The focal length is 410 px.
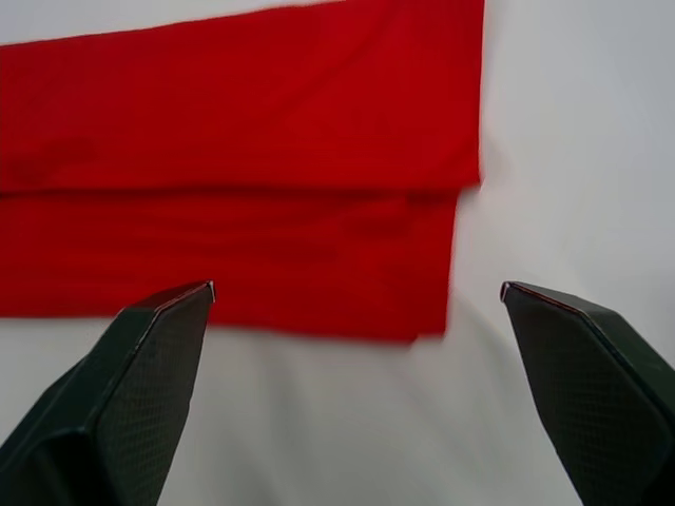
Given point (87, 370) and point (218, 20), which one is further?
point (218, 20)

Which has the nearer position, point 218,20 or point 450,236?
point 450,236

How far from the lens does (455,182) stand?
0.503ft

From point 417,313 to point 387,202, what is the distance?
0.142 ft

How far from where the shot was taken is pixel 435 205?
0.155 meters

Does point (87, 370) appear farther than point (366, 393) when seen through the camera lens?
No

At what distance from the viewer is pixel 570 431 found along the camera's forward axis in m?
0.073

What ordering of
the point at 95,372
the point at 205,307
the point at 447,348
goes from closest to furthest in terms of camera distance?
the point at 95,372
the point at 205,307
the point at 447,348

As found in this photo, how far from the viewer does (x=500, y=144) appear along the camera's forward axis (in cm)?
14.9

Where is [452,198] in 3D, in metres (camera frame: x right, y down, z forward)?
(0.043, -0.019, 0.154)

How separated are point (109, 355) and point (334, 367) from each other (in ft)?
0.304

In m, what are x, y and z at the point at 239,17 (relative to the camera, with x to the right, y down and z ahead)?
(-0.050, -0.119, 0.209)

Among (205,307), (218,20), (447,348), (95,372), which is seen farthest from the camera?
(218,20)

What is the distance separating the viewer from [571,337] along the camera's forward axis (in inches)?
2.85

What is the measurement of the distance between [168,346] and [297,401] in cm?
8.0

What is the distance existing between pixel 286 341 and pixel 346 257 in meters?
0.038

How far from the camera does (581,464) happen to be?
70 mm

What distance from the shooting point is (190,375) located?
0.087 meters

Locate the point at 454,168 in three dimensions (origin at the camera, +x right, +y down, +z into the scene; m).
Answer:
(0.044, -0.031, 0.155)

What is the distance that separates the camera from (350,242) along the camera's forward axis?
159 mm

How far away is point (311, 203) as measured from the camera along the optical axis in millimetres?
168

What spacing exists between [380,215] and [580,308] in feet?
0.301
